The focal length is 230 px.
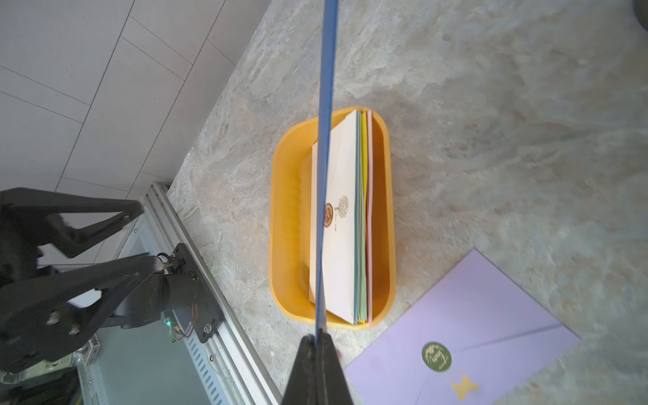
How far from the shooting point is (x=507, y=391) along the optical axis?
0.23 meters

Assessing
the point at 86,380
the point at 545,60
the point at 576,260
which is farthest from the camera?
the point at 86,380

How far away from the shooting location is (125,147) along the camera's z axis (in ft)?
1.77

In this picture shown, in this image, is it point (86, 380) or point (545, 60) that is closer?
point (545, 60)

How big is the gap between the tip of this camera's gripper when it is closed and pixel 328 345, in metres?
0.01

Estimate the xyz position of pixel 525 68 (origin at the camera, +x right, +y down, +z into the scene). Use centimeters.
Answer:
(24.2, -15.5, 25.9)

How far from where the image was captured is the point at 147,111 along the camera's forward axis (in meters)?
0.53

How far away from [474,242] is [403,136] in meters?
0.15

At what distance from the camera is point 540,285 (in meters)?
0.23

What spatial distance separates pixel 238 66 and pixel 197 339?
55.6 centimetres

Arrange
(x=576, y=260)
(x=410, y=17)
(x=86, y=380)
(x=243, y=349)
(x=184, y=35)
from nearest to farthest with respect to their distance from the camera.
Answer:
(x=576, y=260) → (x=410, y=17) → (x=243, y=349) → (x=184, y=35) → (x=86, y=380)

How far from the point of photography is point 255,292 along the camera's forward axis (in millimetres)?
406

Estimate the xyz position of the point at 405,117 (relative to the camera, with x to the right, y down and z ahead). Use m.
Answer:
(0.128, -0.126, 0.318)

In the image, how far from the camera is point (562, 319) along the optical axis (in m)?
0.22

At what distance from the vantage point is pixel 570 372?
213mm

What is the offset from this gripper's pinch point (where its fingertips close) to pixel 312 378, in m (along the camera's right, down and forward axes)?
(-0.001, -0.004, -0.026)

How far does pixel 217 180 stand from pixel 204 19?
0.33 m

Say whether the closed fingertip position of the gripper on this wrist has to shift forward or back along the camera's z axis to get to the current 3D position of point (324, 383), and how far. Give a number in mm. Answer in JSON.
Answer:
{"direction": "back", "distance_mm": 29}

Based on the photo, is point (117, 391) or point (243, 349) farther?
point (117, 391)

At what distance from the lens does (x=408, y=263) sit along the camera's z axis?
0.959ft

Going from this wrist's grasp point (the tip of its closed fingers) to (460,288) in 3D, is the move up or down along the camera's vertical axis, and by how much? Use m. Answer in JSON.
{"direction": "down", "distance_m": 0.030}

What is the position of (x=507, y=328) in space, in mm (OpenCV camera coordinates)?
(204, 113, 238)

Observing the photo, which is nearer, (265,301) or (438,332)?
(438,332)

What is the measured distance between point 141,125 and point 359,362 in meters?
0.65

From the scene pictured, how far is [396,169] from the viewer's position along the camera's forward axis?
1.035ft

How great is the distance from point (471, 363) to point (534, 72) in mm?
311

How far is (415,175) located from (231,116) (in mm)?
410
